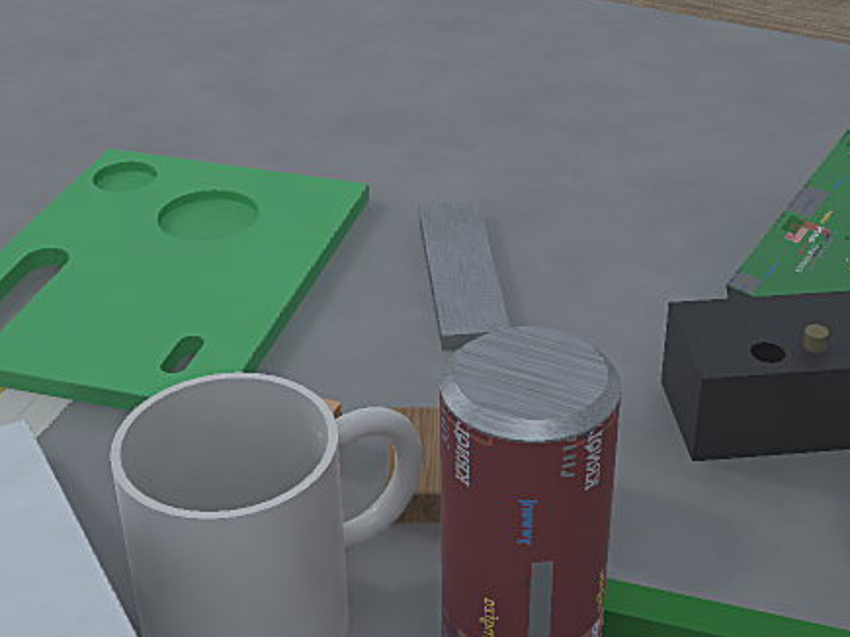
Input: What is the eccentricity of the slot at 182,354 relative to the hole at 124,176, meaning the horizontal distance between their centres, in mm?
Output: 175
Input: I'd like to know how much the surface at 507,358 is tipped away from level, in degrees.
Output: 0
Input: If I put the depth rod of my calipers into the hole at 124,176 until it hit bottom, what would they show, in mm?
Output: 6
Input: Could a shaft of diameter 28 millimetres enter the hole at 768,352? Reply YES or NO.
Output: NO
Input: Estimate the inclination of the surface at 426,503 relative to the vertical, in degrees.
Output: 2
